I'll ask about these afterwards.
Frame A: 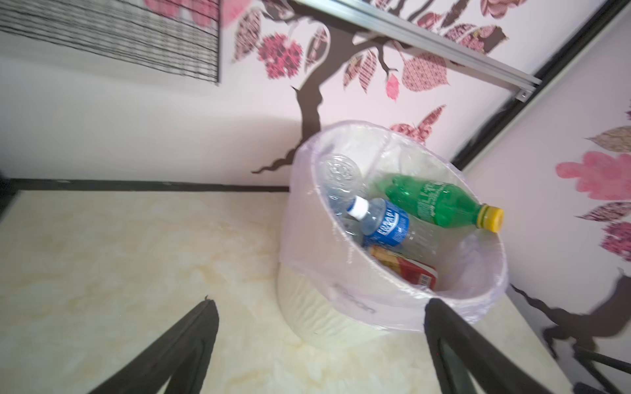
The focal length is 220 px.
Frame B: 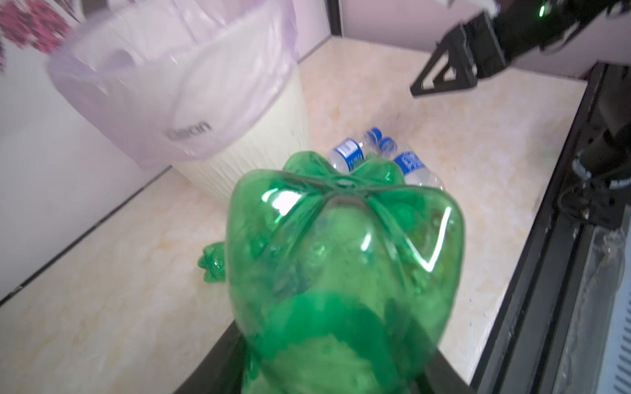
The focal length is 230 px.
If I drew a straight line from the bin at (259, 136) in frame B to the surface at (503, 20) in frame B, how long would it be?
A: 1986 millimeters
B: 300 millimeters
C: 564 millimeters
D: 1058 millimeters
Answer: B
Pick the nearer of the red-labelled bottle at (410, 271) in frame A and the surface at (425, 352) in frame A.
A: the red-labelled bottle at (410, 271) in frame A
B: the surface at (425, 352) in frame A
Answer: A
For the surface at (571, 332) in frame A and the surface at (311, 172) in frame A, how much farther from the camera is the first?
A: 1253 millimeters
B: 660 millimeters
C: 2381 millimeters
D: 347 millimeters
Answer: D
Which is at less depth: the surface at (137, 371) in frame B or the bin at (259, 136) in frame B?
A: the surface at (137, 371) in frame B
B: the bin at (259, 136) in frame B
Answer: B
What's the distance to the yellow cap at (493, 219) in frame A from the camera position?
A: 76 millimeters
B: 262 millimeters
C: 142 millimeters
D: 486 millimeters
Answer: B
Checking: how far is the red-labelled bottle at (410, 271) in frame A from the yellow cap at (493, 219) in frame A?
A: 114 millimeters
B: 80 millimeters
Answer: A
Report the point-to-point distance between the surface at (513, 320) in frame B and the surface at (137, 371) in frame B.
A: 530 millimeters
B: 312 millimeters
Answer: A
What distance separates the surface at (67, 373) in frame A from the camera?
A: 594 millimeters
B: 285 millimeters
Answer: B
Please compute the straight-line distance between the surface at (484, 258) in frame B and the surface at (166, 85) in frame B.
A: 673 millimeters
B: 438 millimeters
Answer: B
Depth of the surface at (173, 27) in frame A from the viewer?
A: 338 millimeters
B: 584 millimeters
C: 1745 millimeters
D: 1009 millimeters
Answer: A
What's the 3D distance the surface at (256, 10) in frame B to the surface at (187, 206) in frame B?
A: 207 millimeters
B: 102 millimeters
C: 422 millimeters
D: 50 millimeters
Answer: C
